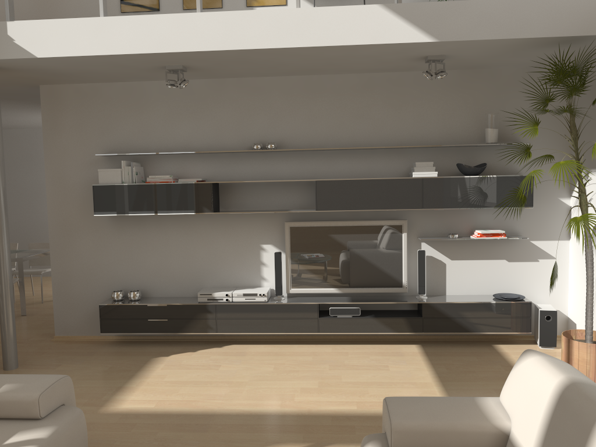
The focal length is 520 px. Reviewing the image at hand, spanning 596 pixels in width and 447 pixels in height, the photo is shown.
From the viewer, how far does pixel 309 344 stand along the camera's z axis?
5.21 m

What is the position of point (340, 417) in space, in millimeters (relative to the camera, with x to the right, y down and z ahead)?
(295, 1351, 3603)

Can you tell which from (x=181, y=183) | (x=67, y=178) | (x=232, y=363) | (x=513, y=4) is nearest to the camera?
(x=513, y=4)

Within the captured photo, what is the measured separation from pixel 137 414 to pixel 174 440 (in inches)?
21.2

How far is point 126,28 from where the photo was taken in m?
4.15

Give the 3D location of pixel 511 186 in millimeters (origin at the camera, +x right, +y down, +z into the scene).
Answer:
(1998, -345, 4821)

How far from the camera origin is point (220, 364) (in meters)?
4.70

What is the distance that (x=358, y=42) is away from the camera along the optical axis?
13.2 feet

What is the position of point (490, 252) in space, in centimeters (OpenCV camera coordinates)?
(194, 30, 518)

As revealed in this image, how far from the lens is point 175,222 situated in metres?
5.37

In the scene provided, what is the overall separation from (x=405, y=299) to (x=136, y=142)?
317 centimetres

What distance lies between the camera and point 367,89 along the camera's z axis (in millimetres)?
5130

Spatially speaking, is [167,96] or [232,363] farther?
[167,96]

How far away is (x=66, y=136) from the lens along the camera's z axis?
17.6ft

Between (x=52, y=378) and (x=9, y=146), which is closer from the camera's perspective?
(x=52, y=378)

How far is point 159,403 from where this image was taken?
3890mm

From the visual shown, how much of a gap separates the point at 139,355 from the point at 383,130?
3254 millimetres

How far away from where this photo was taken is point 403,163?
17.0 ft

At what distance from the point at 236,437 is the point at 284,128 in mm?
3020

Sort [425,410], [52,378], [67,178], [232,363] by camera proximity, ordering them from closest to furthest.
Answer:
[425,410], [52,378], [232,363], [67,178]

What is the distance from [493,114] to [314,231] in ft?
6.74

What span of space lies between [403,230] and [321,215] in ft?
2.73

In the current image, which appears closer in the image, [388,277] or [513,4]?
[513,4]
